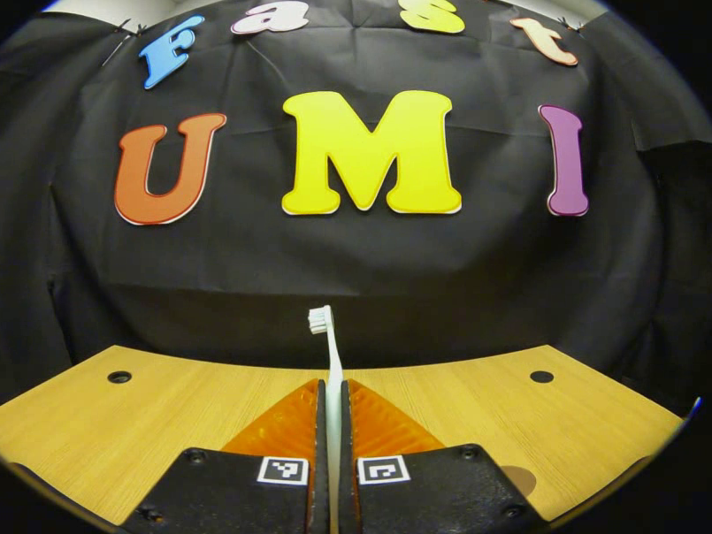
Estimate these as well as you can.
1. distance camera the spot at pixel (401, 79)
In centimeters, please. Roughly is fine.
roughly 48 centimeters
2. What is the depth value of the spot at pixel (450, 120)? In centimeters, please. Roughly is fine.
roughly 49 centimeters
3. what depth is the spot at pixel (315, 129) at
In centimeters, please. Roughly is fine.
roughly 48 centimeters
4. I'd like the distance from the camera to the spot at pixel (244, 347). In centimeters, please. Roughly is fine.
roughly 53 centimeters
5. Which is more close to camera, the spot at pixel (501, 411) or the spot at pixel (440, 394)?
the spot at pixel (501, 411)
